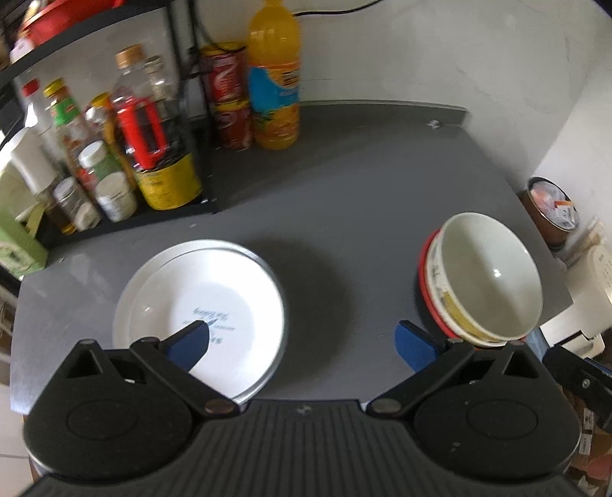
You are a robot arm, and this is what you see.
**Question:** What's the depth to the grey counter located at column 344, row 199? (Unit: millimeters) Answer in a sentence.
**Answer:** The grey counter located at column 344, row 199 sits 444mm from the camera.

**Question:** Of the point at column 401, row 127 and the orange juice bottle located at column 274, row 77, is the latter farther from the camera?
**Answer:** no

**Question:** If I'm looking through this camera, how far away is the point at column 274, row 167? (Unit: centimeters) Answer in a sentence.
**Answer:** The z-distance from the camera to the point at column 274, row 167 is 47.5cm.

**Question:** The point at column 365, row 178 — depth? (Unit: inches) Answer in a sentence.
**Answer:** In this image, the depth of the point at column 365, row 178 is roughly 18.5in.

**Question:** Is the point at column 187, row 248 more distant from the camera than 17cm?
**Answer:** yes

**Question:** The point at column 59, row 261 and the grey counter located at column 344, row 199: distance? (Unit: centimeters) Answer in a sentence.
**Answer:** The distance separating the point at column 59, row 261 and the grey counter located at column 344, row 199 is roughly 51.0cm.

